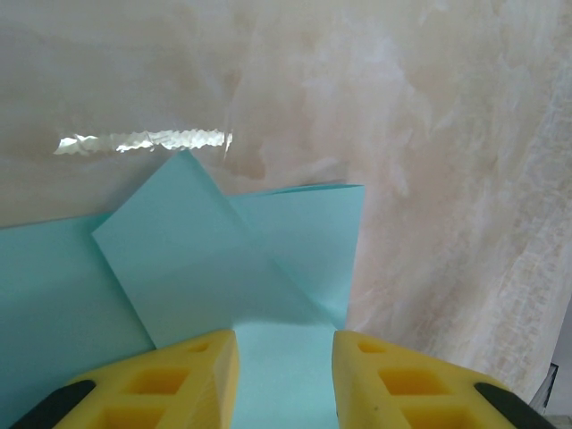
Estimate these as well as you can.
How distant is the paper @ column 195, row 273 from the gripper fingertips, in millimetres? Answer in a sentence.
The gap from the gripper tips to the paper @ column 195, row 273 is around 34 mm.
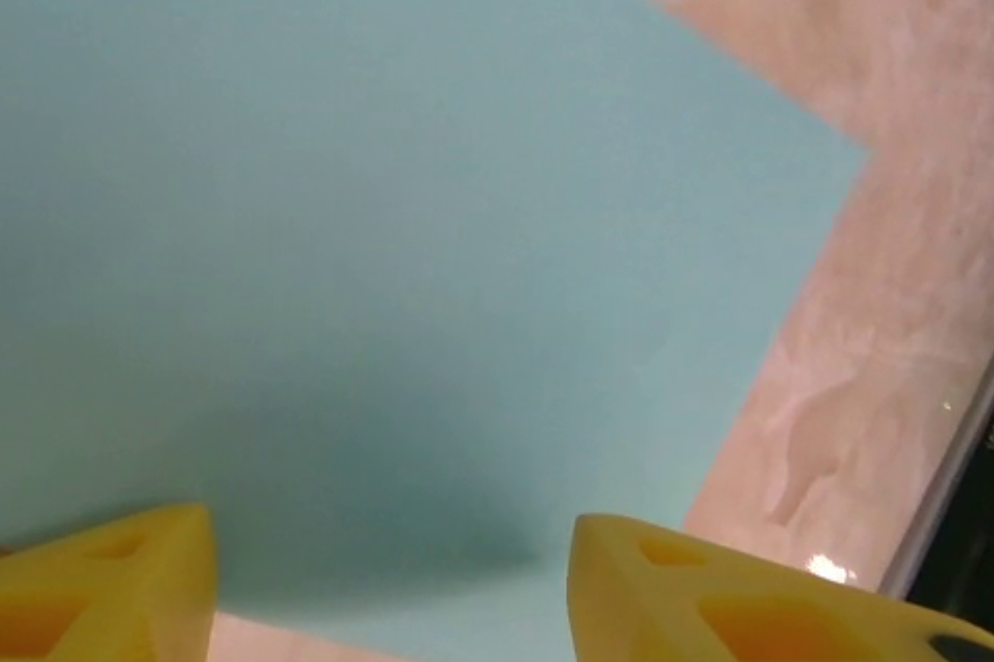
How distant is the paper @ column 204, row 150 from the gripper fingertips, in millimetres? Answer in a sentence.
The gap from the gripper tips to the paper @ column 204, row 150 is around 50 mm.
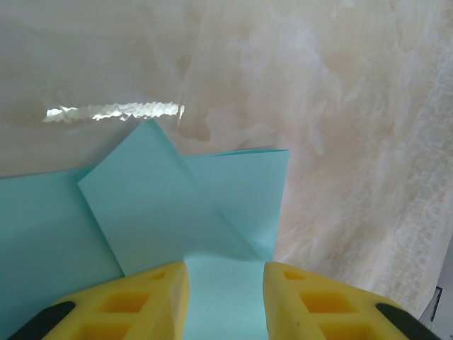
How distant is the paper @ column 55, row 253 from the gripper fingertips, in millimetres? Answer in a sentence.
The gap from the gripper tips to the paper @ column 55, row 253 is around 51 mm.
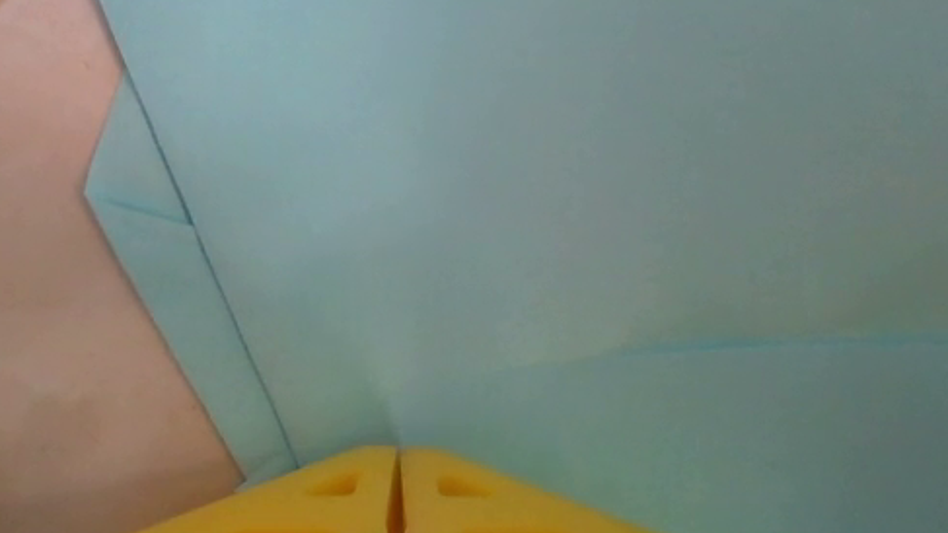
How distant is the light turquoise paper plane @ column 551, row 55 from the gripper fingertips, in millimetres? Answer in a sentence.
The gap from the gripper tips to the light turquoise paper plane @ column 551, row 55 is around 56 mm.
